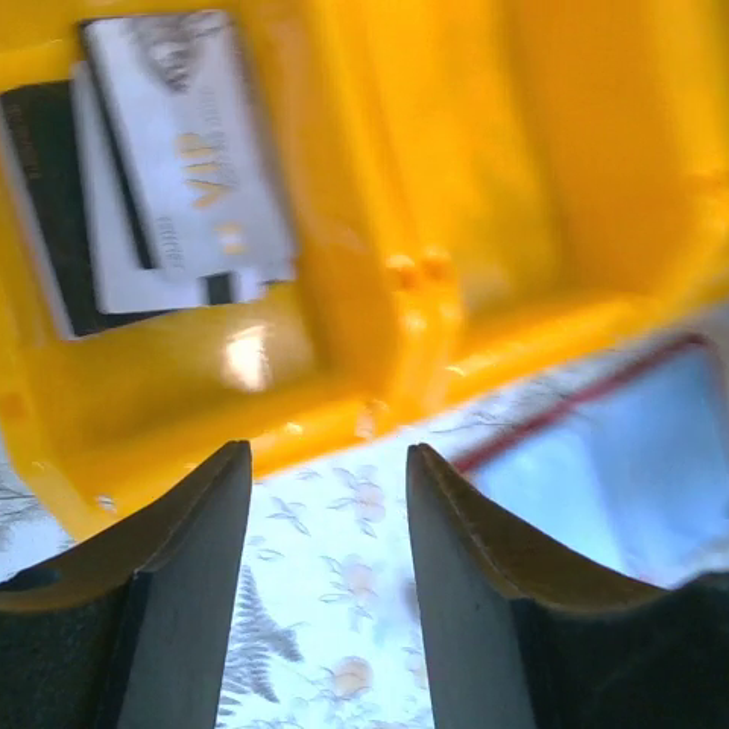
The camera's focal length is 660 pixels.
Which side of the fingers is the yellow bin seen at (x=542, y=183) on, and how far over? 91 mm to the right to line up with the yellow bin seen at (x=542, y=183).
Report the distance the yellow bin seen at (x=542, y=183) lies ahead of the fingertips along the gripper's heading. 166 mm more.
